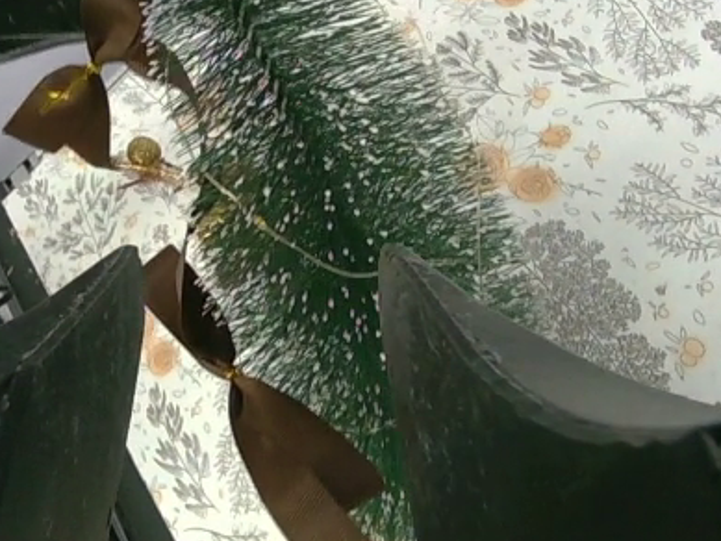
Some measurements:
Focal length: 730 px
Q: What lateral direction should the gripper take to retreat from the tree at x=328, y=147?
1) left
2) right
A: 1) left
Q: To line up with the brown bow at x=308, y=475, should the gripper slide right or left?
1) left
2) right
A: 2) right
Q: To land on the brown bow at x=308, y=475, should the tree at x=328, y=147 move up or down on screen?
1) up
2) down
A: 2) down
